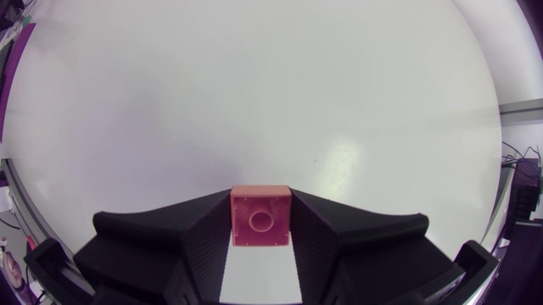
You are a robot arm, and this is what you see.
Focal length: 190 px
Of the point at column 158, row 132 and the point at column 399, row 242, the point at column 399, row 242 is higher.
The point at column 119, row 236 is 12.5 centimetres above the table.
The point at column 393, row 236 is 13.0 centimetres above the table.
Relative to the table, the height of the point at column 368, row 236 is 12.9 centimetres.
